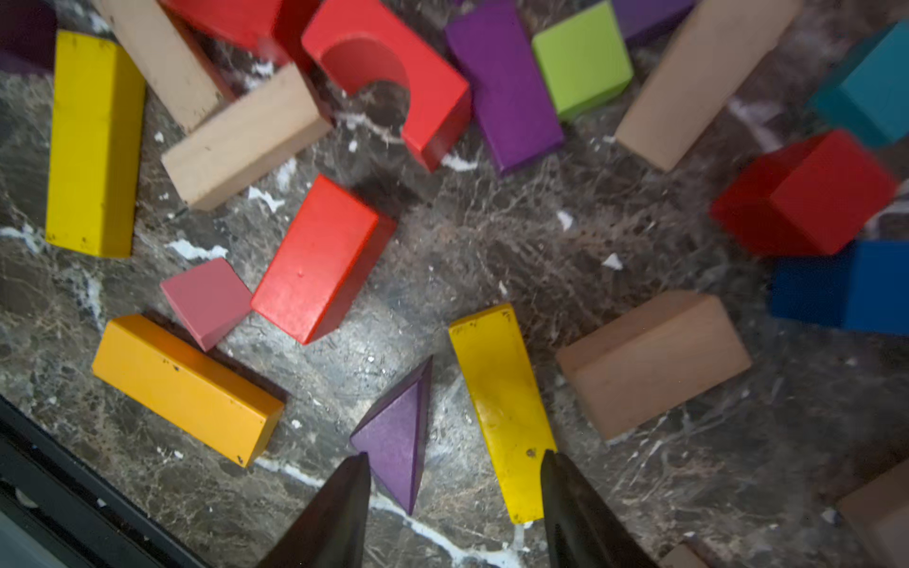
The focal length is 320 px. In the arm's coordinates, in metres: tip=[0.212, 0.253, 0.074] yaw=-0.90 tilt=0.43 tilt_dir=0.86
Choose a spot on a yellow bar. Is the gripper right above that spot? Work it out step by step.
Yellow bar: pixel (501, 403)
Where the gripper would land: (462, 396)
Error right in the image ≈ 0.017 m
Error up in the image ≈ 0.003 m
Image right, in the arm's axes = (cos(yaw), sin(yaw)) = (cos(-0.90), sin(-0.90)) = (0.622, -0.783)
Image up, in the arm's axes = (-sin(yaw), cos(yaw)) = (0.783, 0.622)
Move = error right · image right + error up · image up = 0.017 · (0.622, -0.783) + 0.003 · (0.783, 0.622) = (0.013, -0.011) m
Goal = tip + move = (0.212, 0.253) + (0.013, -0.011) = (0.225, 0.242) m
Length of the move = √(0.013² + (-0.011)²) = 0.017 m
Lined up (within 0.02 m)? 0.017 < 0.02, so yes
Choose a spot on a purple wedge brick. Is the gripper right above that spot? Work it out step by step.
Purple wedge brick: pixel (398, 433)
Where the gripper would land: (462, 396)
Error right in the image ≈ -0.026 m
Error up in the image ≈ -0.005 m
Image right, in the arm's axes = (cos(yaw), sin(yaw)) = (cos(-0.90), sin(-0.90)) = (0.622, -0.783)
Image up, in the arm's axes = (-sin(yaw), cos(yaw)) = (0.783, 0.622)
Move = error right · image right + error up · image up = -0.026 · (0.622, -0.783) + (-0.005) · (0.783, 0.622) = (-0.020, 0.017) m
Goal = tip + move = (0.212, 0.253) + (-0.020, 0.017) = (0.192, 0.270) m
Length of the move = √((-0.020)² + 0.017²) = 0.026 m
Lined up (within 0.02 m)? 0.026 ≥ 0.02, so no
